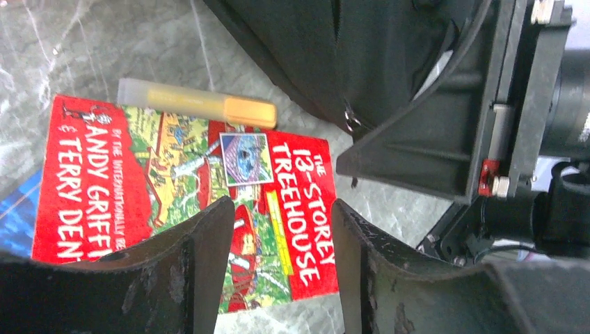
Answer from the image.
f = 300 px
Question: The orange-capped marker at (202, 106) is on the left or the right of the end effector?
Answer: Left

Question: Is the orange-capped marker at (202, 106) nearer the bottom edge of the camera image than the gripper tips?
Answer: No

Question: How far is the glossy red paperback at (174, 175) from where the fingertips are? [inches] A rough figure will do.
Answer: 3 in

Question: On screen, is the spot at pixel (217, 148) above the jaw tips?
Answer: Yes

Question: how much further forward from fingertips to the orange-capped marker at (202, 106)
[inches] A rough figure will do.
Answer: 4 in

